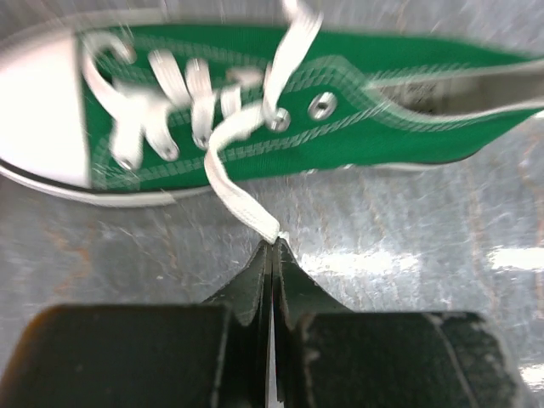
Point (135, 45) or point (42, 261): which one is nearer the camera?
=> Should be point (135, 45).
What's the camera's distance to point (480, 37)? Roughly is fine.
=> About 0.20 m.
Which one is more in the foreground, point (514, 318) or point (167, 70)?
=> The closer one is point (167, 70).
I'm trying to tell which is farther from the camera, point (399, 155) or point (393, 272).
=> It would be point (393, 272).
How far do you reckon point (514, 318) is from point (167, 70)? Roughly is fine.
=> Just about 0.25 m.
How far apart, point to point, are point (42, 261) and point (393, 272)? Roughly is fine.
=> Around 0.21 m.
